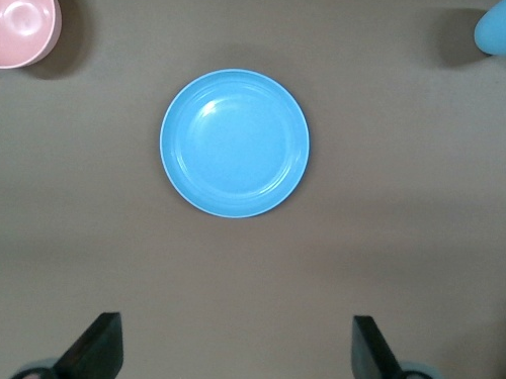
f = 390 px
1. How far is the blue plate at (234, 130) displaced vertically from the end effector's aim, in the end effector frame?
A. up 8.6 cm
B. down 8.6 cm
A
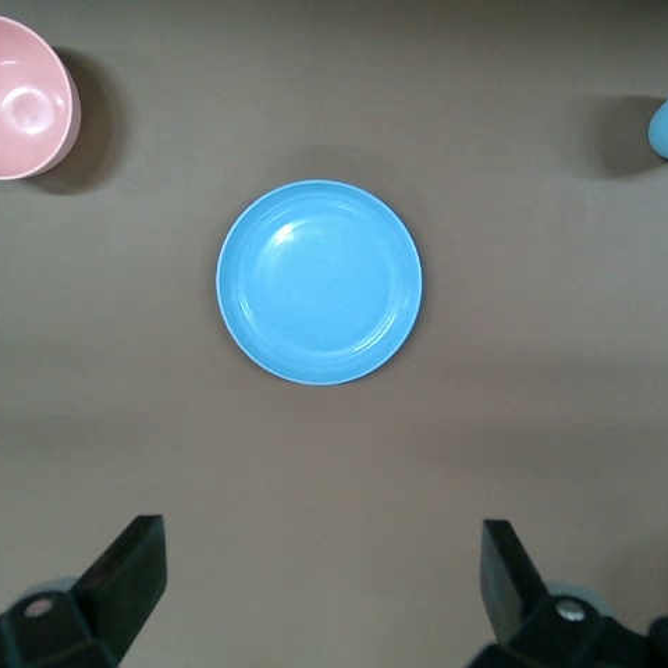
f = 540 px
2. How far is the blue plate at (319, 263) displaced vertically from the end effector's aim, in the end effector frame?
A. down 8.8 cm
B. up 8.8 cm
B
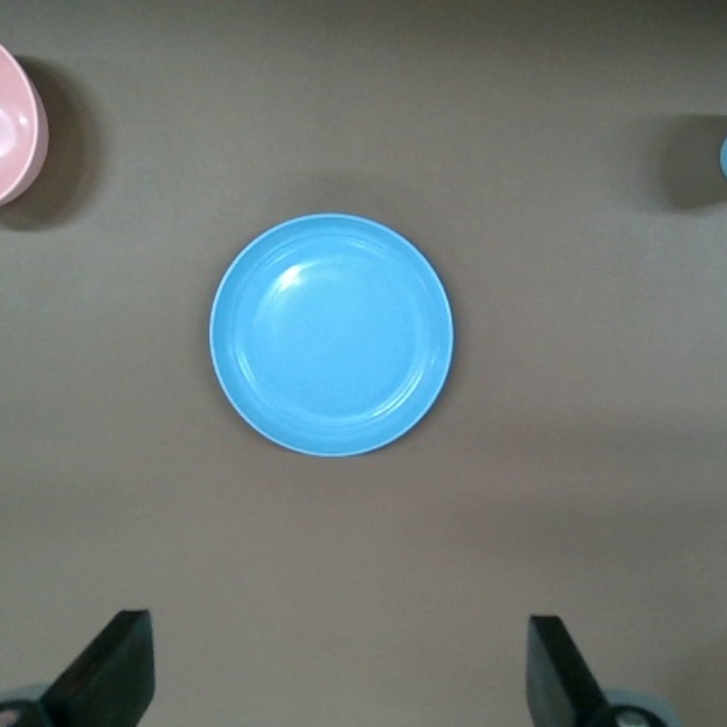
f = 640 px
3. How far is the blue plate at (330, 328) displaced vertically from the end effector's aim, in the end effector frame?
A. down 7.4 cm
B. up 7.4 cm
B
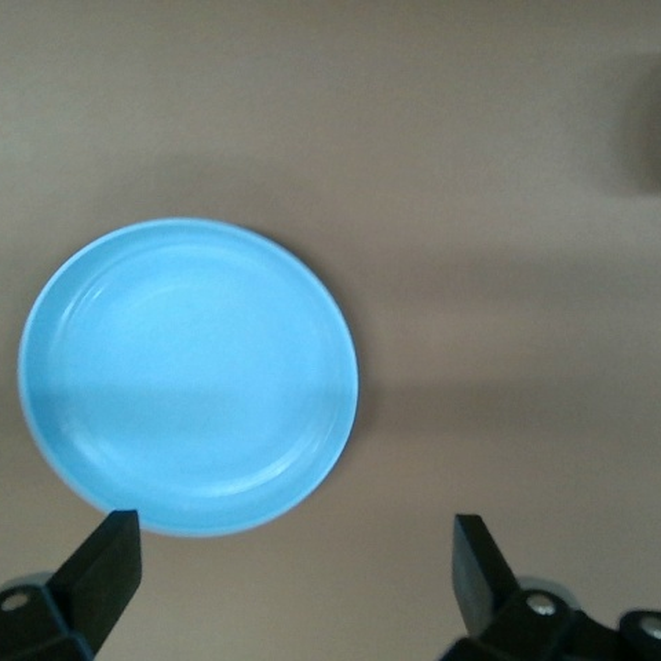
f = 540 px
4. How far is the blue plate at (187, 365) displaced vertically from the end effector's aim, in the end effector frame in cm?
Up 2.0 cm
